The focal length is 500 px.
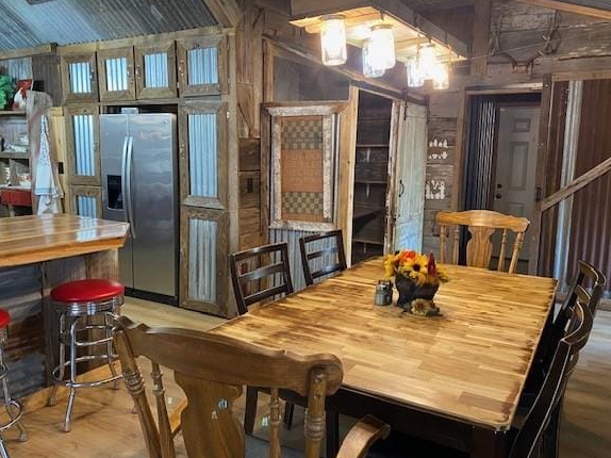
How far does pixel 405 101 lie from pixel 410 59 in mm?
2158

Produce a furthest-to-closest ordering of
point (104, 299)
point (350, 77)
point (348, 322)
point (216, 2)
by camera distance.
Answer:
point (350, 77) > point (216, 2) > point (104, 299) > point (348, 322)

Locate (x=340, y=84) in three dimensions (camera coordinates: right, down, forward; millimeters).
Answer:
(423, -1765, 6072)

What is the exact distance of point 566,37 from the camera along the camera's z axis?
15.8 ft

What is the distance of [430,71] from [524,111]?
4.39 meters

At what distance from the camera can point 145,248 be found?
15.3 ft

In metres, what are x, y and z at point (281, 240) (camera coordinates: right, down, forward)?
(-0.21, 0.10, 4.33)

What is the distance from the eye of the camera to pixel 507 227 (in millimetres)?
3140

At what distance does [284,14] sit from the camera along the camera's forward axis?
14.5ft

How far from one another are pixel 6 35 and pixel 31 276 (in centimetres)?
373

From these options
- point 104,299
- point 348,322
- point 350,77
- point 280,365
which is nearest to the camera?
point 280,365

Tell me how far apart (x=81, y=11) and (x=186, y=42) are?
3.52 ft

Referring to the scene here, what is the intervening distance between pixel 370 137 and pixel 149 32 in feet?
8.80

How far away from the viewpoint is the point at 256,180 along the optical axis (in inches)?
170

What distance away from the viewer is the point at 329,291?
2.44 metres

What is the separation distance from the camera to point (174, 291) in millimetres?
4578

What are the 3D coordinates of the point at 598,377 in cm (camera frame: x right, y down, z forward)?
(192, 97, 326)

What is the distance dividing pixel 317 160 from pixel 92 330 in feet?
6.89

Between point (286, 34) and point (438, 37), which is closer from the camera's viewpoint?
point (438, 37)

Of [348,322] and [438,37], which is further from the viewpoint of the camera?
[438,37]

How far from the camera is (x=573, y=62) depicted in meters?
4.78

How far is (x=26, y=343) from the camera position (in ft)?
8.96

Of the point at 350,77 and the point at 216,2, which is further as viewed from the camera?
the point at 350,77
